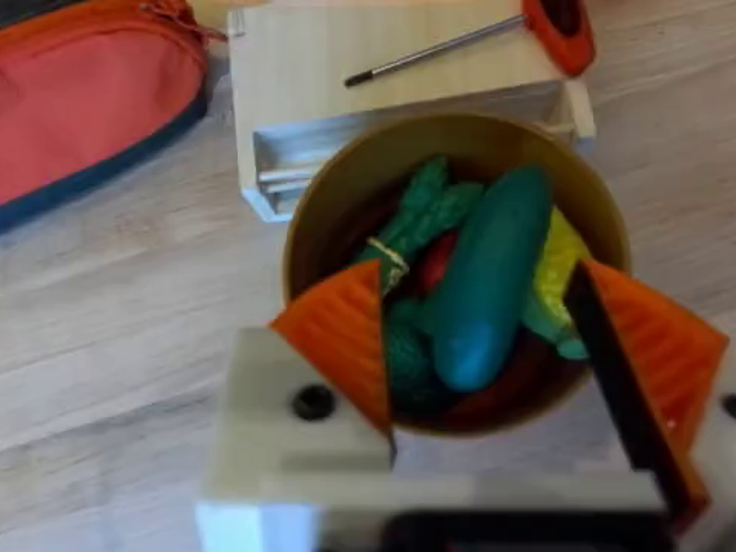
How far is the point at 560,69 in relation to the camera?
319 mm

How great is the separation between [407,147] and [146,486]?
238mm

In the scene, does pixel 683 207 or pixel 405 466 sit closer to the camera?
pixel 405 466

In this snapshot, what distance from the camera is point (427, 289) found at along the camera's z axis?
0.908 ft

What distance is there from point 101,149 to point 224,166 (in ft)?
0.271

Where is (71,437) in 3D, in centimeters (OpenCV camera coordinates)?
(-17.8, 9.7, 32.3)

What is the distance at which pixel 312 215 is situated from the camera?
0.268m

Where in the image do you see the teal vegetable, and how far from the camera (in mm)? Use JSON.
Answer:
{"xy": [489, 276], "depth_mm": 238}

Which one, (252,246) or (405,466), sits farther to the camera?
(252,246)

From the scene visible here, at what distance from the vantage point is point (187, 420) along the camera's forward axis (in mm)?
323

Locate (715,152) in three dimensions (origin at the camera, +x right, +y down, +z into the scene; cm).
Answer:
(21.4, -7.6, 36.1)

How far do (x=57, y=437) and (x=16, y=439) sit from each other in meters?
0.027

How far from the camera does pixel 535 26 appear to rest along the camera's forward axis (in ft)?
1.064

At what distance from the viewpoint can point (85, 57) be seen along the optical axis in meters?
0.314

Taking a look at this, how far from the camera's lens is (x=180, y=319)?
34.5 cm

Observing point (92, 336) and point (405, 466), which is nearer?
point (405, 466)

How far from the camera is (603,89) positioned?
15.00 inches

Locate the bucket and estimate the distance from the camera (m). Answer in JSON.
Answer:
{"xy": [456, 276], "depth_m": 0.248}

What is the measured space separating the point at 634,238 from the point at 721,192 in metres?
0.061
